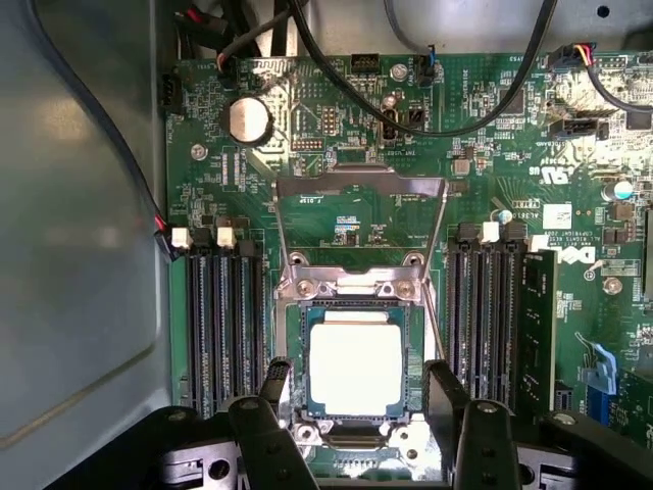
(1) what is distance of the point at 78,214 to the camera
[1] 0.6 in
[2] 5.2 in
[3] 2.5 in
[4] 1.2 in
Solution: [2]
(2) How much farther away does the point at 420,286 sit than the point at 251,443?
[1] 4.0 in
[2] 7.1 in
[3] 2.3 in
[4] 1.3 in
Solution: [1]
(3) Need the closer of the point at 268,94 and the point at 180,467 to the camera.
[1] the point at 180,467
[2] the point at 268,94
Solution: [1]
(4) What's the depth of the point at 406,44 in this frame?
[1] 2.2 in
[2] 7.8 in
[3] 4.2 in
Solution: [2]
